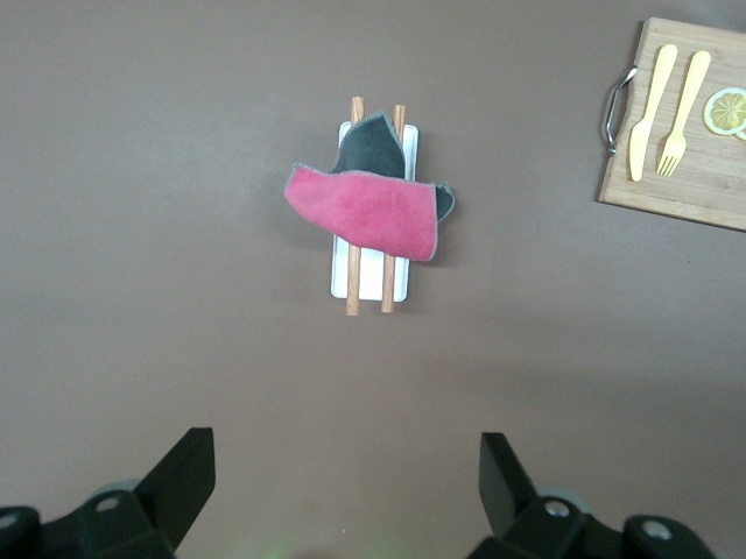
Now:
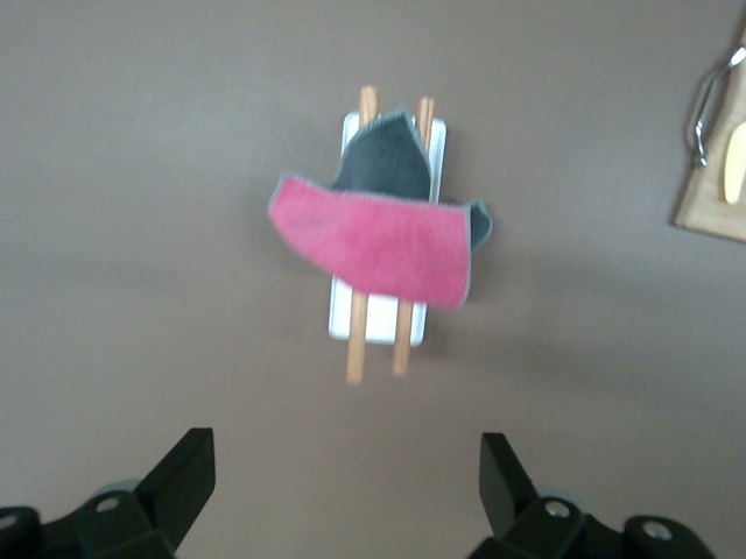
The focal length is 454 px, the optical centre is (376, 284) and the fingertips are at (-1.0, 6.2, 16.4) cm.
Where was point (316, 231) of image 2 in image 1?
[321, 202]
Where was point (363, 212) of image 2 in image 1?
[355, 184]
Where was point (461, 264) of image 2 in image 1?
[429, 225]
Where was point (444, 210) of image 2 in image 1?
[416, 184]
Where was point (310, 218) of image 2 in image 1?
[316, 194]
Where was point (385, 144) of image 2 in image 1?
[370, 136]
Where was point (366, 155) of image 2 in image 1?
[356, 144]
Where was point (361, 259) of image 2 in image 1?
[354, 219]
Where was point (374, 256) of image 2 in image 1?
[364, 217]
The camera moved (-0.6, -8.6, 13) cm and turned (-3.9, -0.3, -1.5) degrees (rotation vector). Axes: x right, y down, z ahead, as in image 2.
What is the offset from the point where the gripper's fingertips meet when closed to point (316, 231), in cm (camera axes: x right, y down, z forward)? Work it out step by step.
Match in image 1: (321, 202)
Lens distortion: small
With the camera's turn undone = (321, 202) rotated by (3.9, 0.3, 1.5) degrees = (325, 168)
Shift in y = 168 − 231 = -63 px
Pixels from centre = 168 − 284 = -116 px
Depth = (focal length × move down − pixels from centre × move ahead) / shift = (454 × (-8.6) − (-116) × 13) / (-63) = (-3904.4 − (-1508)) / (-63) = -2396.4 / (-63) = 38.0 cm
Right of the camera = (x − centre x) × depth / focal length = (316 − 376) × 38.0 / 454 = -5.0 cm
Down from the camera = (y − centre y) × depth / focal length = (231 − 284) × 38.0 / 454 = -4.4 cm
Offset = (right, down, depth) − fingertips = (-5.0, -4.4, 38.0) − (-1.0, 6.2, 16.4) = (-4.0, -10.6, 21.6) cm
Would closing now pinch that exact spot? no
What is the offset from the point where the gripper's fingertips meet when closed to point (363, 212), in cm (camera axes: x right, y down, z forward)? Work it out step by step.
Match in image 1: (355, 184)
Lens distortion: small
With the camera's turn undone = (355, 184) rotated by (3.9, 0.3, 1.5) degrees = (360, 151)
Shift in y = 151 − 212 = -61 px
Pixels from centre = 151 − 284 = -133 px
Depth = (focal length × move down − pixels from centre × move ahead) / shift = (454 × (-8.6) − (-133) × 13) / (-61) = (-3904.4 − (-1729)) / (-61) = -2175.4 / (-61) = 35.7 cm
Right of the camera = (x − centre x) × depth / focal length = (363 − 376) × 35.7 / 454 = -1.0 cm
Down from the camera = (y − centre y) × depth / focal length = (212 − 284) × 35.7 / 454 = -5.7 cm
Offset = (right, down, depth) − fingertips = (-1.0, -5.7, 35.7) − (-1.0, 6.2, 16.4) = (0.0, -11.9, 19.3) cm
Would closing now pinch that exact spot? no
